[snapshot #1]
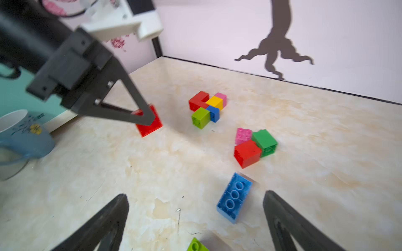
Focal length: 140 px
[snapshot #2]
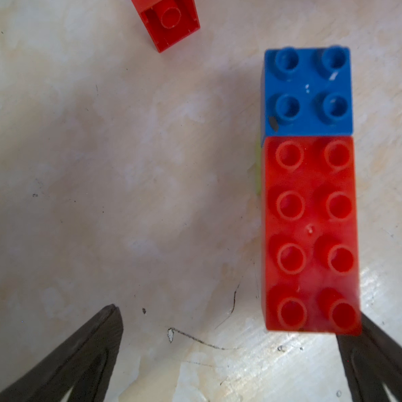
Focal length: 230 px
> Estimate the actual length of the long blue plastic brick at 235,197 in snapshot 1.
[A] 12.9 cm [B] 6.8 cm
[B] 6.8 cm
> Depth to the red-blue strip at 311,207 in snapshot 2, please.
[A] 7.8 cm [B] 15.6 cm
[A] 7.8 cm
